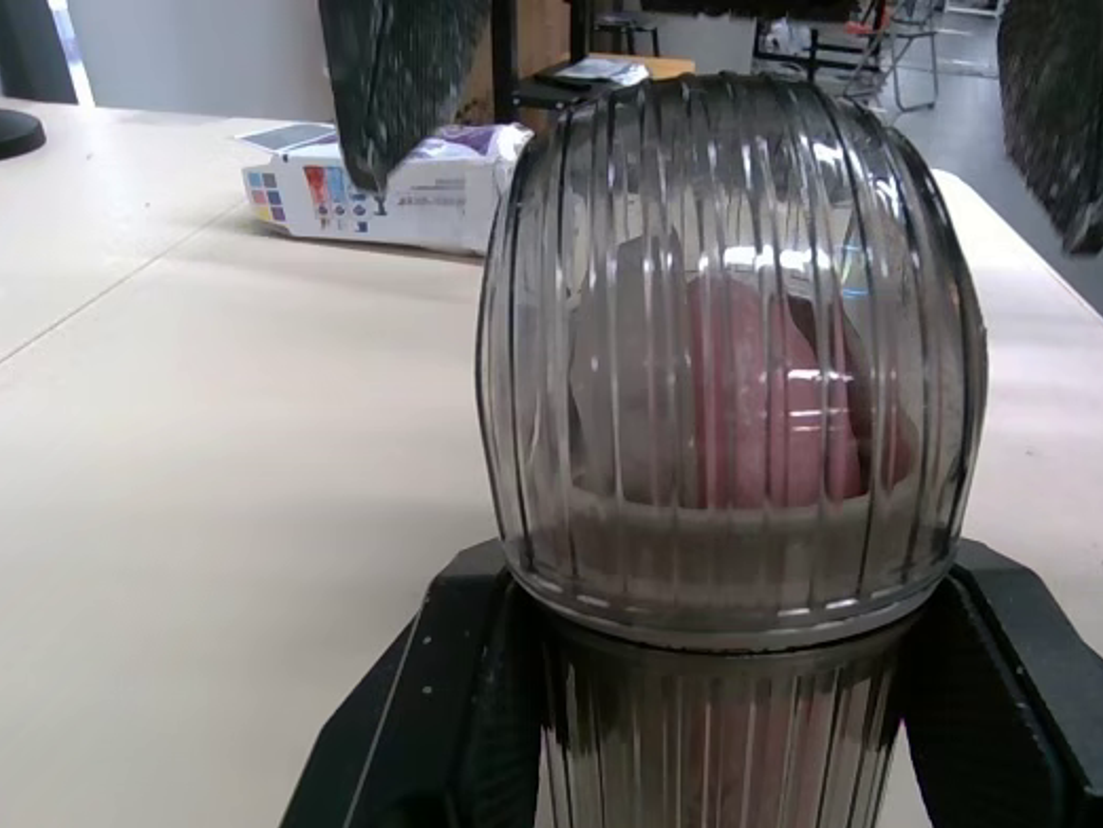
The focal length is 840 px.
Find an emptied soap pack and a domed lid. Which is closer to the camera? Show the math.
Emptied soap pack: at (444, 191), depth ~ 32.5 cm
Domed lid: at (732, 379), depth ~ 6.3 cm
Depths: 6.3 < 32.5
Answer: domed lid
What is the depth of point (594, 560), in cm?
6.8
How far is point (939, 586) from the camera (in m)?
0.076
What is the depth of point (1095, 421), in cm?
26.1
